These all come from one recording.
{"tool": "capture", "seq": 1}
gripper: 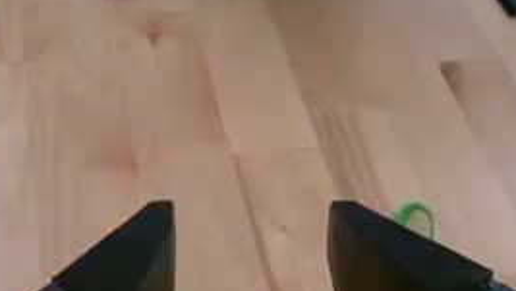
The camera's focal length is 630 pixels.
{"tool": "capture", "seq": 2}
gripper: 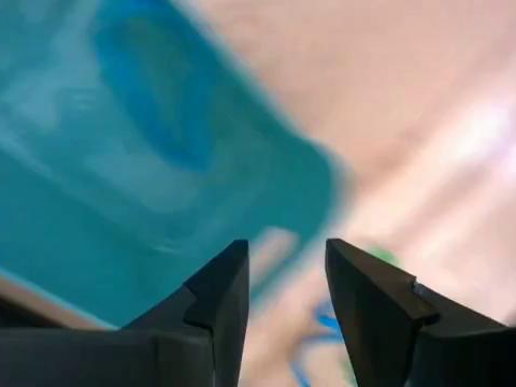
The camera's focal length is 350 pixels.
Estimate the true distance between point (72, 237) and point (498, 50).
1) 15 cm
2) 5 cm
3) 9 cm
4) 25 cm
4
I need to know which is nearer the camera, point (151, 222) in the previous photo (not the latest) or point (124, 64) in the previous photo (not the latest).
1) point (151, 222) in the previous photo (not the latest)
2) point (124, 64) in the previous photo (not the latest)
1
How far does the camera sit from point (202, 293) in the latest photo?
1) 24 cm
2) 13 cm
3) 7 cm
3
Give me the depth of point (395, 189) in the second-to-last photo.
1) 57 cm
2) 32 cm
2
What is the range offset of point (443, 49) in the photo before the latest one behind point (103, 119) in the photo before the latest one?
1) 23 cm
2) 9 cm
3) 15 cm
2
